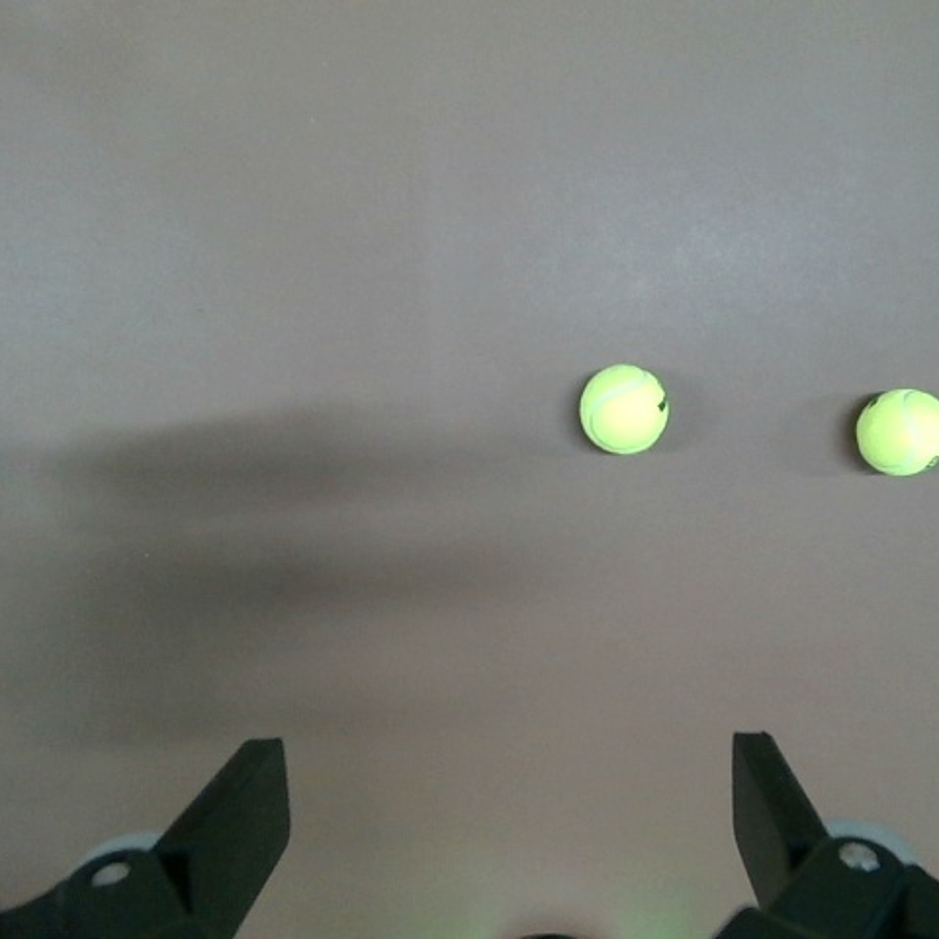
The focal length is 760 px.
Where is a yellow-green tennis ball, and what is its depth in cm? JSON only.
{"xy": [623, 400], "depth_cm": 55.1}
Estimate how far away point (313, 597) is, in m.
0.637
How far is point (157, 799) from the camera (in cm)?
67.0
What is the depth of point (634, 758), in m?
0.660
